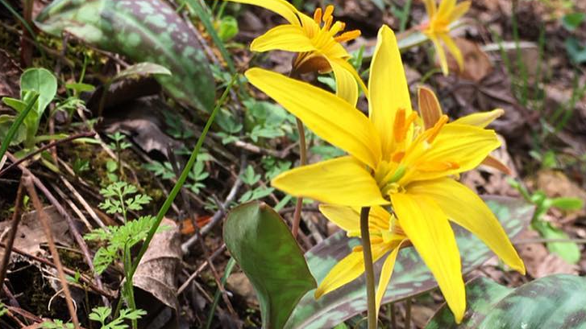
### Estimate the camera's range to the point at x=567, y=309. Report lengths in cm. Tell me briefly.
It's about 18.9 cm away.

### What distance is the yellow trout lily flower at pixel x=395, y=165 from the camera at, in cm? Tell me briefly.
It's about 16.0 cm away.

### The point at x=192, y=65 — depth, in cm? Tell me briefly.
Estimated at 29.3 cm.

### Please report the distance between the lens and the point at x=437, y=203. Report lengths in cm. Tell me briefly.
Roughly 16.0 cm from the viewpoint.

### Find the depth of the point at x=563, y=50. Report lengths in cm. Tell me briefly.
The camera is 72.6 cm from the point at x=563, y=50.

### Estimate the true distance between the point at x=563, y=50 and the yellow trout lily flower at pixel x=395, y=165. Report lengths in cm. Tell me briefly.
Close to 60.5 cm.

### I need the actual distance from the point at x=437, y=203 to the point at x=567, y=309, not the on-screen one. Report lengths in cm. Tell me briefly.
Close to 5.2 cm.

